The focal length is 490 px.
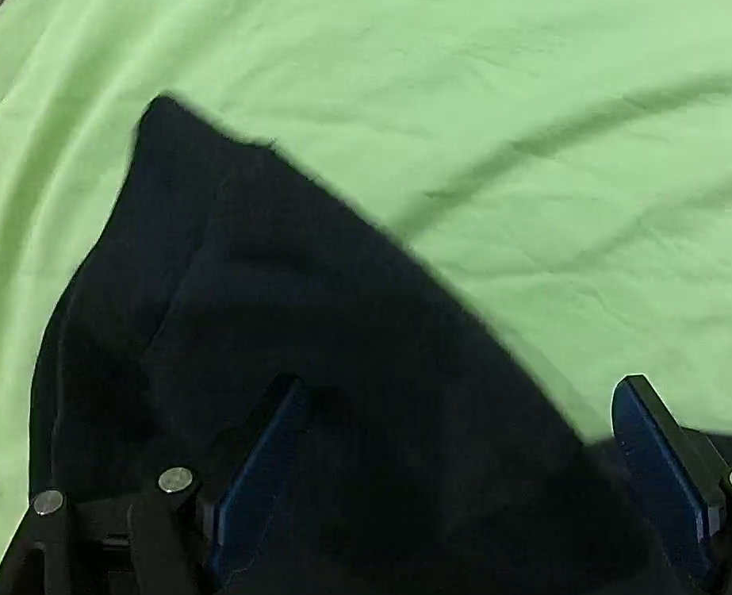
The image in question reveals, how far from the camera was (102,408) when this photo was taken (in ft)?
0.642

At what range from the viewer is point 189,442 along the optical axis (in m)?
0.187

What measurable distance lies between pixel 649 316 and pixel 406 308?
0.099 metres

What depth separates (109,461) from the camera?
0.193 metres

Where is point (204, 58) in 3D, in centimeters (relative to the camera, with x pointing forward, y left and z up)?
(20.8, 8.3, 11.1)

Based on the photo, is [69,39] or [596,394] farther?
[69,39]

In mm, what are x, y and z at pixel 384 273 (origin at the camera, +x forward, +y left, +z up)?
(172, -6, 8)

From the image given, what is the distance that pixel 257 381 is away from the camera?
18.0 centimetres

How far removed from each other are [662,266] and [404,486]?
134 mm

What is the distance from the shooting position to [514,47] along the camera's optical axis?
17.9cm

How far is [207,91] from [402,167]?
102 mm

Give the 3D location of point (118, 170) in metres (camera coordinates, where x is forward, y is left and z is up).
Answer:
(0.217, 0.126, 0.059)

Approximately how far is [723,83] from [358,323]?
188 millimetres

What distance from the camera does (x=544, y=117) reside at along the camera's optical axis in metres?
0.178

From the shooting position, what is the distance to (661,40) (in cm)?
16.2

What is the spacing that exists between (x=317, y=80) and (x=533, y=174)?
10.1cm

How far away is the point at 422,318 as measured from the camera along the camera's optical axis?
0.555 ft

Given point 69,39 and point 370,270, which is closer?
point 370,270

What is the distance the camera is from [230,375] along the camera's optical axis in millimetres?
182

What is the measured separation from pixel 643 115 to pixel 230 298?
0.596 feet
